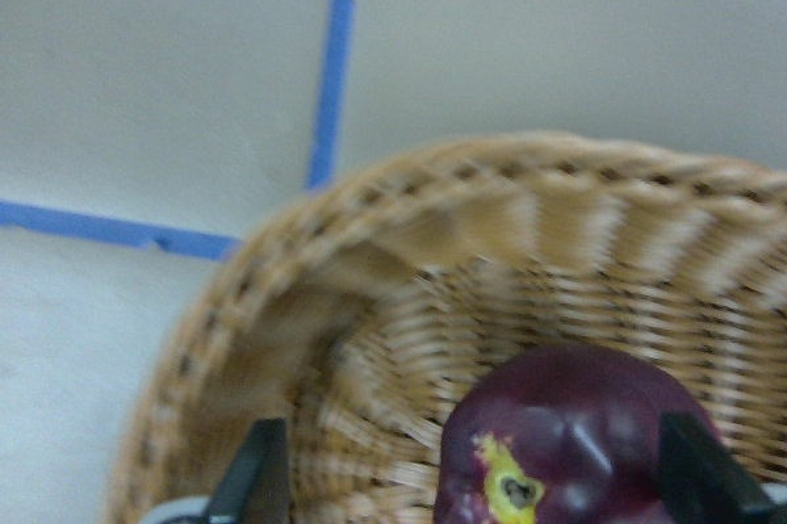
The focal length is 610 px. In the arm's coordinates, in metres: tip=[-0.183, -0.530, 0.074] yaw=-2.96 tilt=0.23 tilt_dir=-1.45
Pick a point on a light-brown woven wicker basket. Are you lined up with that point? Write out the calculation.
Light-brown woven wicker basket: at (360, 313)
Spot straight below the gripper: (466, 423)
Offset right in the image ≈ -0.032 m
Offset up in the image ≈ 0.028 m
Image right, in the arm's axes = (cos(yaw), sin(yaw)) = (cos(-2.96), sin(-2.96)) = (-0.984, -0.181)
Image up, in the arm's axes = (-sin(yaw), cos(yaw)) = (0.181, -0.984)
Move = offset right × image right + offset up × image up = -0.032 × (-0.984, -0.181) + 0.028 × (0.181, -0.984) = (0.037, -0.022) m
Goal = tip + move = (-0.183, -0.530) + (0.037, -0.022) = (-0.146, -0.552) m
Length of the move = √(0.037² + (-0.022)²) = 0.043 m
Lined up (within 0.02 m)? 0.043 ≥ 0.02, so no
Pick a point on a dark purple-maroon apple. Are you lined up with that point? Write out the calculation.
Dark purple-maroon apple: at (549, 444)
Spot straight below the gripper: (466, 423)
Offset right in the image ≈ 0.020 m
Offset up in the image ≈ -0.003 m
Image right, in the arm's axes = (cos(yaw), sin(yaw)) = (cos(-2.96), sin(-2.96)) = (-0.984, -0.181)
Image up, in the arm's axes = (-sin(yaw), cos(yaw)) = (0.181, -0.984)
Move = offset right × image right + offset up × image up = 0.020 × (-0.984, -0.181) + (-0.003) × (0.181, -0.984) = (-0.020, -0.001) m
Goal = tip + move = (-0.183, -0.530) + (-0.020, -0.001) = (-0.203, -0.531) m
Length of the move = √((-0.020)² + (-0.001)²) = 0.02002 m
Lined up (within 0.02 m)? 0.02002 ≥ 0.02, so no
